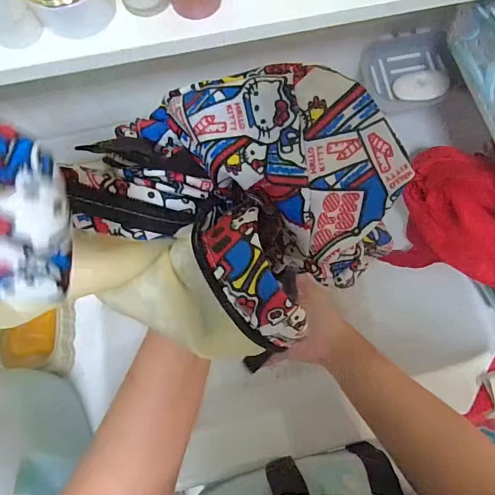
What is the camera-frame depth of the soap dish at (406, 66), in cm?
56.5
